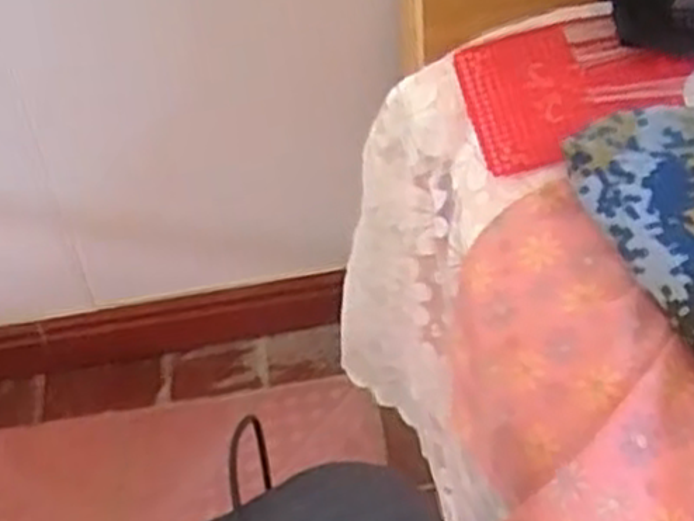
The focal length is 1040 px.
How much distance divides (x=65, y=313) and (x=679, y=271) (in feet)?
2.562

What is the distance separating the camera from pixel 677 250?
66.8cm

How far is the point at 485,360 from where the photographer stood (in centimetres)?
73.4

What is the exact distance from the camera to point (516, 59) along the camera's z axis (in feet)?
2.617

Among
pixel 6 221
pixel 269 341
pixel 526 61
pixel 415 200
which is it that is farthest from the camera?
pixel 269 341

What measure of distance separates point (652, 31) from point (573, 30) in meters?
0.080

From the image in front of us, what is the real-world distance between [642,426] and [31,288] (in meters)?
0.806

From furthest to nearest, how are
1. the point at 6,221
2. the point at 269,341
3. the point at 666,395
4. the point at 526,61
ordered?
1. the point at 269,341
2. the point at 6,221
3. the point at 526,61
4. the point at 666,395

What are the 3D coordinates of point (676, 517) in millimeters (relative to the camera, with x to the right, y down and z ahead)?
(190, 148, 597)

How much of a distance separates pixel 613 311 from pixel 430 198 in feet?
0.736

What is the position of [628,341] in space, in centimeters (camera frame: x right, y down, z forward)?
(18.1, 5.2, 66.3)

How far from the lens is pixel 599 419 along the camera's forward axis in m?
0.635

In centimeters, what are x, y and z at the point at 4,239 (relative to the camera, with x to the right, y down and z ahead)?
(-38.9, -2.4, 117.8)

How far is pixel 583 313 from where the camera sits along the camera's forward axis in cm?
69.2

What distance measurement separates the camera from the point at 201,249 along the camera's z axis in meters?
1.219

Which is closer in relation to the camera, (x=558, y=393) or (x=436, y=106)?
(x=558, y=393)

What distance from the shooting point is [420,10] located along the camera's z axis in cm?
83.2

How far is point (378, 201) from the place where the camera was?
36.89 inches

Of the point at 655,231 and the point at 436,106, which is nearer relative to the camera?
the point at 655,231

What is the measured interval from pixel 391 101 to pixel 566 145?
187mm

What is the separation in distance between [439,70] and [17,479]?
70.8 centimetres

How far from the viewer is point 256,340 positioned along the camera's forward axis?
1288 millimetres

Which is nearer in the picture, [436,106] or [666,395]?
[666,395]
